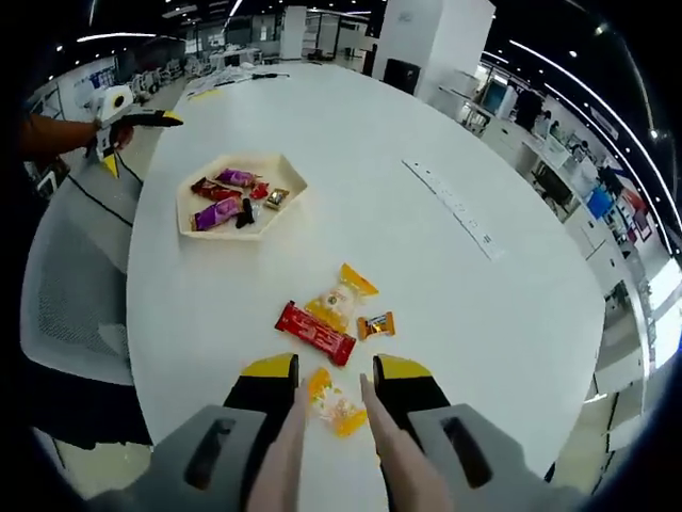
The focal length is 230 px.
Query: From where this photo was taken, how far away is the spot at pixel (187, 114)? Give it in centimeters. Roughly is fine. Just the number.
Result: 55
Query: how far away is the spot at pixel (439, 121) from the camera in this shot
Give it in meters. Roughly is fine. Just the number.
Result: 0.76
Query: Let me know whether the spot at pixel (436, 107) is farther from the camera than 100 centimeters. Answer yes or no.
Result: Yes.
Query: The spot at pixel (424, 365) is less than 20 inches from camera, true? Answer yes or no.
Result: Yes.
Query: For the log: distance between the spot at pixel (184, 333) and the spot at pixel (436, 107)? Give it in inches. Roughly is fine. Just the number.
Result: 127
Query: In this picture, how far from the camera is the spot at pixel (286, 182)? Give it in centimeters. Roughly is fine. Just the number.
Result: 35
